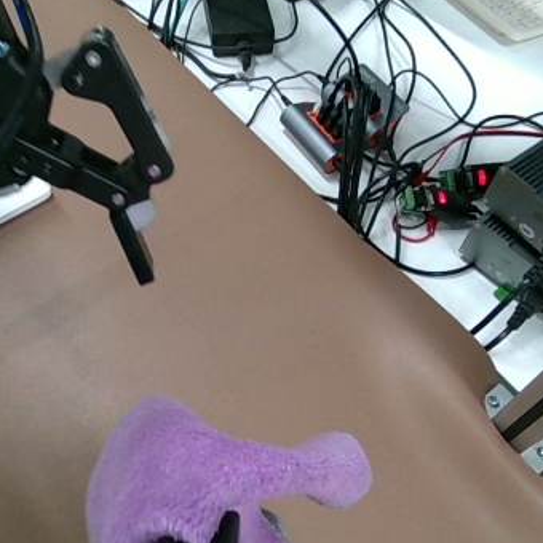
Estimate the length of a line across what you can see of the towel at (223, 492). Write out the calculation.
Actual span ≈ 8.3 cm
Opposite edges: (90, 487), (360, 498)
Apparent span = sqrt((360 - 90)^2 + (498 - 487)^2) = 270 px
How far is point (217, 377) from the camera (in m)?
0.566
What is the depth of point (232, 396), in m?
0.558
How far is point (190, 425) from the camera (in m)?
0.183
